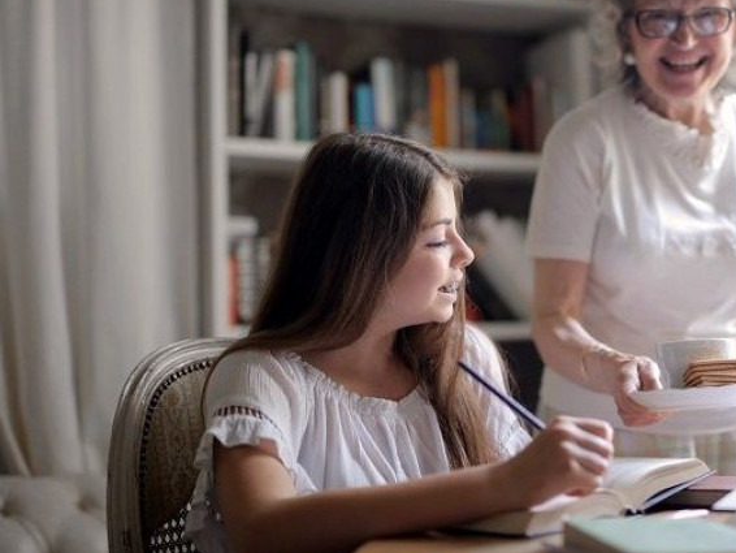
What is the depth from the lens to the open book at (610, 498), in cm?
121.1
